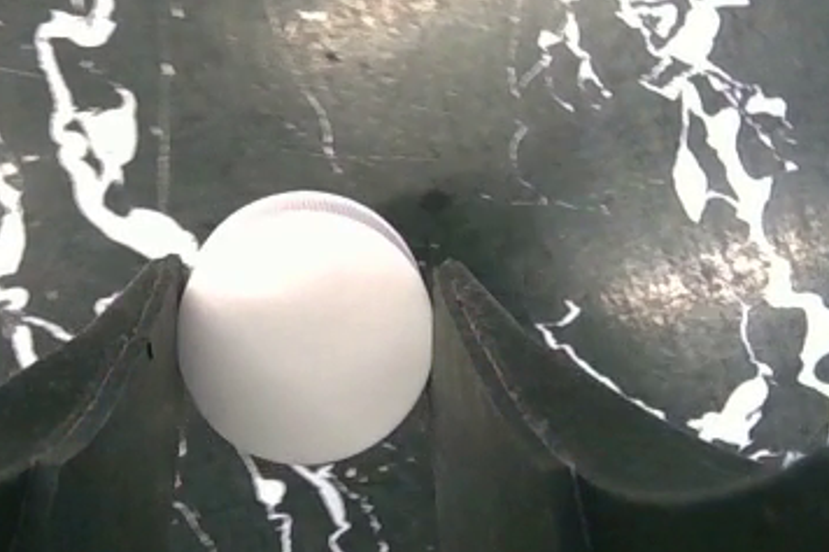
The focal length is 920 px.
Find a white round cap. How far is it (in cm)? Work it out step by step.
Pixel: (306, 320)
Endpoints: (305, 192), (305, 464)
Size in pixels = 464 - 192 = 272 px
Real size ≈ 4.2 cm
Depth = focal length × real size / size in pixels = 920 × 4.2 / 272 = 14.2 cm
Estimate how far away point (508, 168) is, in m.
0.212
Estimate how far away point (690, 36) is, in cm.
20.1
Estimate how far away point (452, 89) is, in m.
0.213
